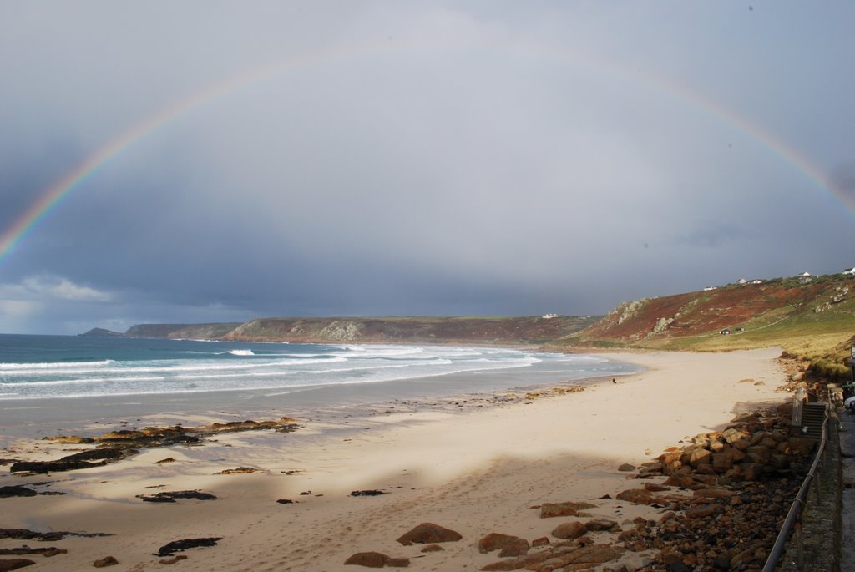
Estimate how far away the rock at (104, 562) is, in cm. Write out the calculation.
Edges: (92, 565), (117, 560)
True size ≈ 34.4 cm
Apparent size = sqrt((117 - 92)^2 + (565 - 560)^2) = 25 px
Focal length ≈ 570 px
Depth = focal length * true size / apparent size = 570 * 34.4 / 25 = 784.3 cm
